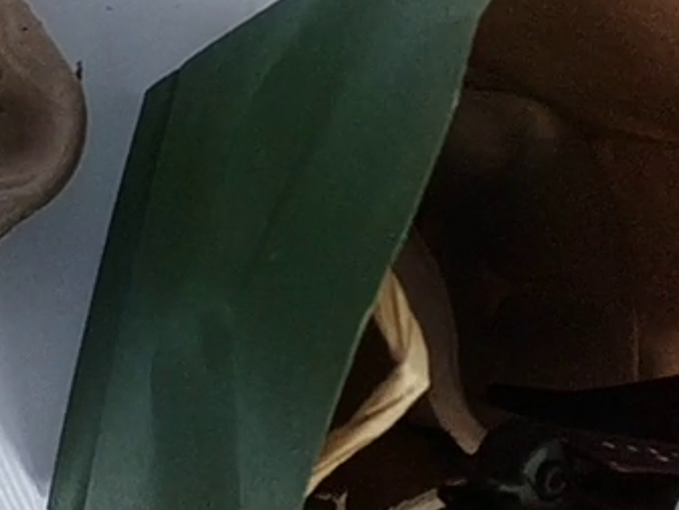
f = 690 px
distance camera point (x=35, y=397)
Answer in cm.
about 29.8 centimetres

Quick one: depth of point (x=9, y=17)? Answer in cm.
about 21.9 centimetres

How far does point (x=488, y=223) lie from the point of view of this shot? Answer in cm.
about 25.3 centimetres

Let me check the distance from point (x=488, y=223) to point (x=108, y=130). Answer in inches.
about 7.0 inches

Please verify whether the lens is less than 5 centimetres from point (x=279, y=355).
nope

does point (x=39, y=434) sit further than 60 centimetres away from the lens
nope

